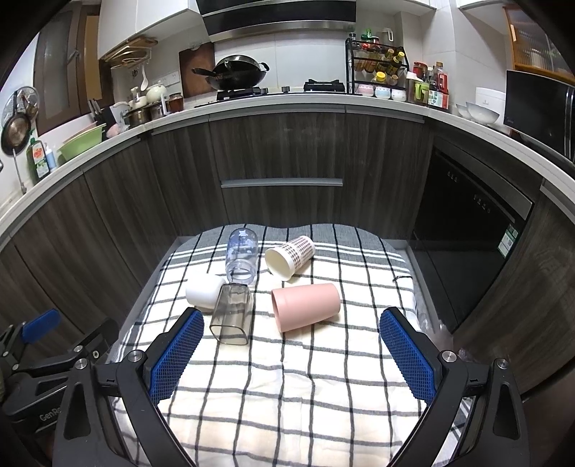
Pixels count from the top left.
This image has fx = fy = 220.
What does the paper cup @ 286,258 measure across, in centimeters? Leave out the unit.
5.9
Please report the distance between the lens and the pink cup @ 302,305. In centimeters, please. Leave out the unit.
33.4
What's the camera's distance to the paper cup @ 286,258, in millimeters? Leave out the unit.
416
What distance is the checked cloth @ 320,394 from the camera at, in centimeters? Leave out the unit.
27.0
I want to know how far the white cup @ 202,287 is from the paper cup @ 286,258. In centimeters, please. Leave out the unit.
16.6
